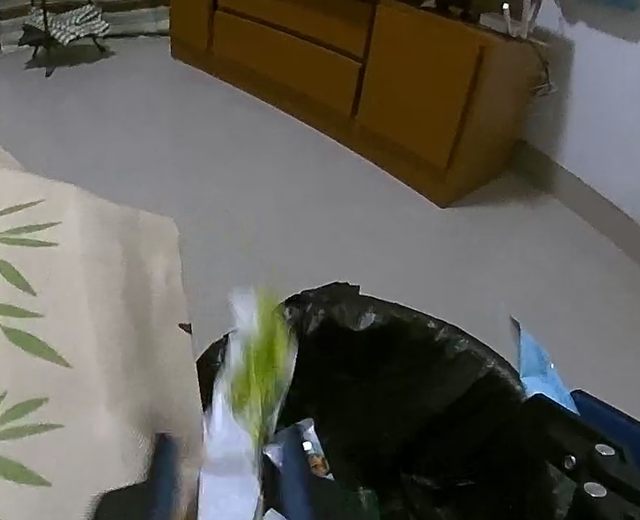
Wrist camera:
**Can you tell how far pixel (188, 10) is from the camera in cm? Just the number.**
169.4

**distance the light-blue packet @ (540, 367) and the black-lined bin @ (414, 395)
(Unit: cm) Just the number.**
15.1

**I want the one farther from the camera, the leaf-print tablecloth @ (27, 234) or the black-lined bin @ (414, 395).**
black-lined bin

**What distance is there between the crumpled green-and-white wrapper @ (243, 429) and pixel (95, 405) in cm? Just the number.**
4.9

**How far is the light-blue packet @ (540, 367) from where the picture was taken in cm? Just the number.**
17.8

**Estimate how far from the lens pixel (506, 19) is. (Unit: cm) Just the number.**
101.1

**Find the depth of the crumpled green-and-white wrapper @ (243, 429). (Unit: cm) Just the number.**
10.9

